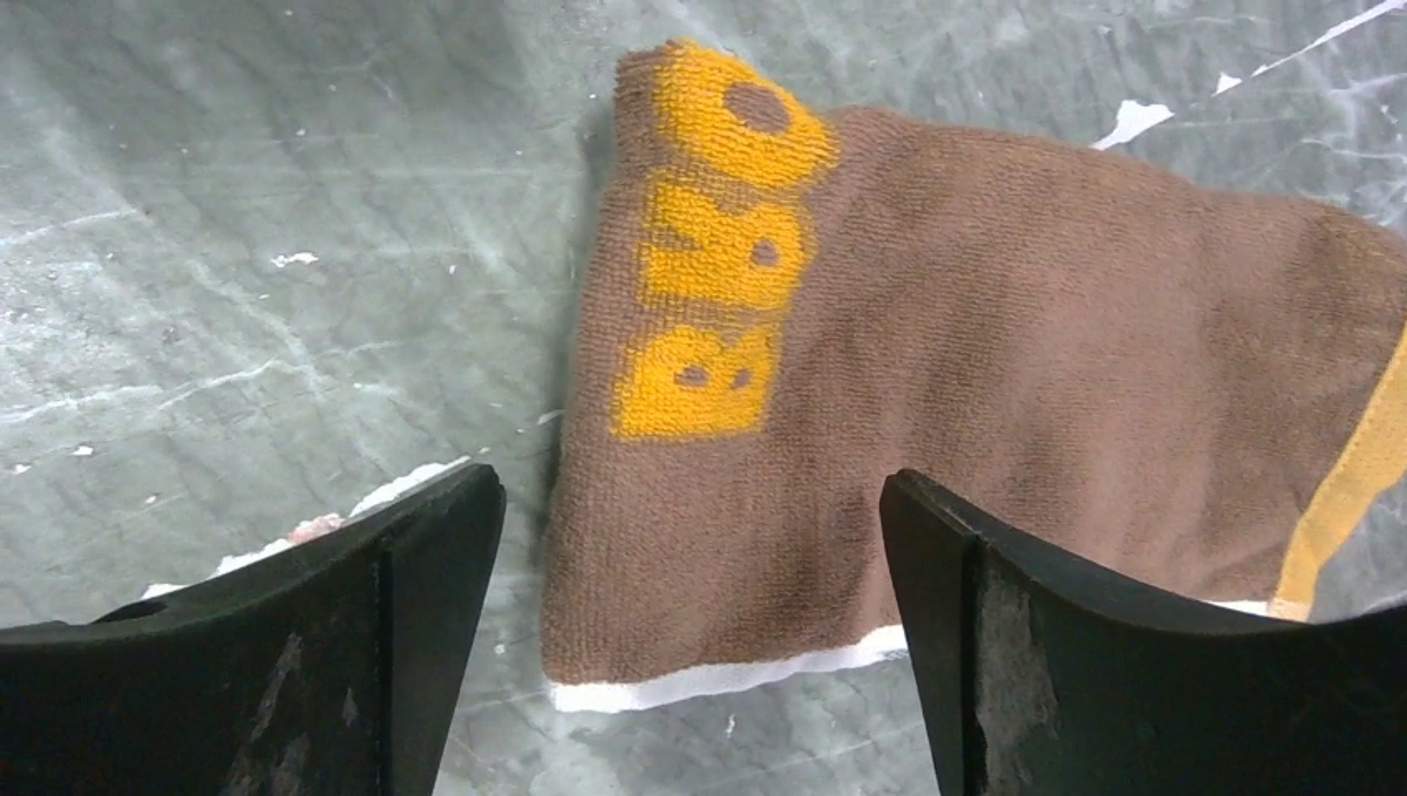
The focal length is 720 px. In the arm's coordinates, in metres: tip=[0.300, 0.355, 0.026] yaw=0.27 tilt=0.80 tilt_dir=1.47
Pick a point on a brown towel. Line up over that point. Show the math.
Brown towel: pixel (996, 349)
Spot straight below the gripper: (686, 483)
Error right in the picture ≈ 0.078 m
Error up in the picture ≈ 0.026 m
Picture right, in the arm's axes = (cos(yaw), sin(yaw)) = (cos(0.27), sin(0.27)) = (0.964, 0.267)
Picture up, in the arm's axes = (-sin(yaw), cos(yaw)) = (-0.267, 0.964)
Move = error right × picture right + error up × picture up = 0.078 × (0.964, 0.267) + 0.026 × (-0.267, 0.964) = (0.068, 0.046) m
Target = tip + move = (0.300, 0.355) + (0.068, 0.046) = (0.368, 0.401) m
Length of the move = √(0.068² + 0.046²) = 0.082 m
Lined up before the move (within 0.02 m)? 0.082 ≥ 0.02, so no
